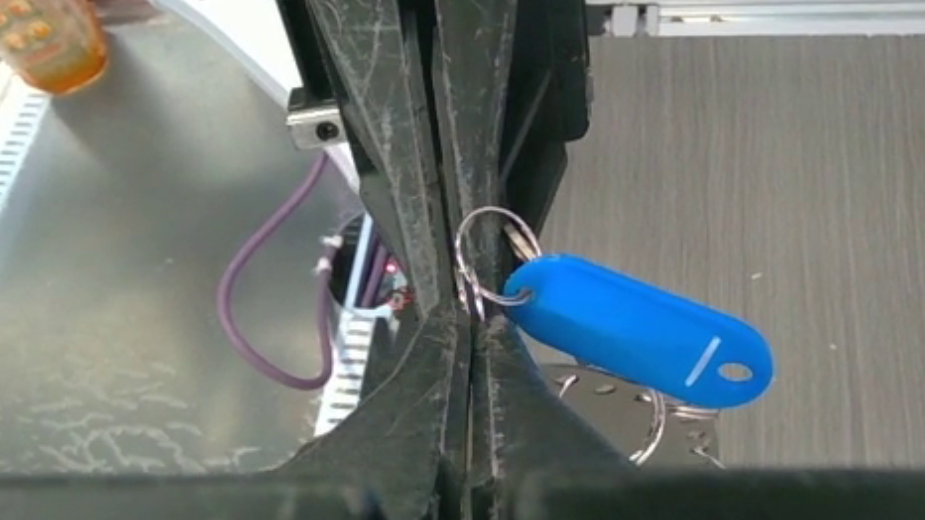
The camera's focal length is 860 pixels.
> To slide the blue-tagged key seen at column 671, row 346 toward the bottle seen at column 18, row 0, which way should I push it, left or right, from the camera's view?
a: right b: left
b: left
> If the blue-tagged key seen at column 671, row 346 were shoved to the left across the picture, would it head toward the middle or the edge?
a: the edge b: the middle
b: the middle
> If a function returns true when its first argument is farther from the camera, does `check(the blue-tagged key seen at column 671, row 346, the bottle seen at column 18, row 0)` return true?
a: yes b: no
b: no
> If the picture stays fixed, which way must the frame move to put the bottle seen at column 18, row 0 in the centre, right or left?
a: left b: right
a: left
> If the photo were read like a map with north at the top, which of the blue-tagged key seen at column 671, row 346 or the bottle seen at column 18, row 0 would be further north?
a: the bottle b: the blue-tagged key
a: the bottle
